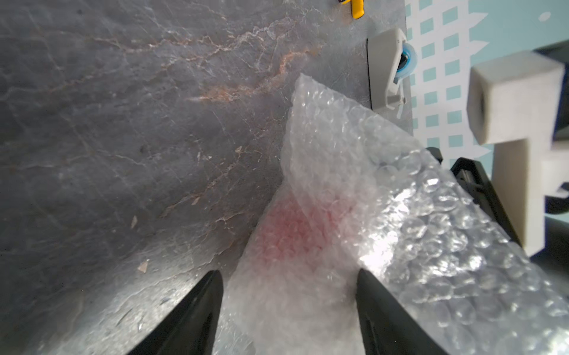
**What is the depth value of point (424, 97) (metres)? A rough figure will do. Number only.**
0.57

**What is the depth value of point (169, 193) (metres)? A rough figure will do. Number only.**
0.12

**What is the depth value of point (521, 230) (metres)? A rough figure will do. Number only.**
0.12

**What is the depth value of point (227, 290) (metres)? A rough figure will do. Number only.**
0.14

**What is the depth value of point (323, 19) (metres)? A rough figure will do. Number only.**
0.24

